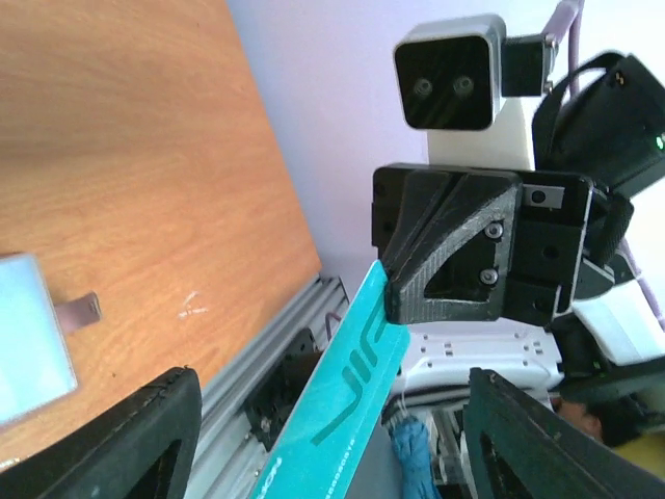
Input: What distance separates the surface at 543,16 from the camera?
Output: 23.7 inches, roughly.
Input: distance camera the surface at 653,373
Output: Estimated at 16.1 inches.
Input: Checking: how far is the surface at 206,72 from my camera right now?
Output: It's 22.5 inches away.
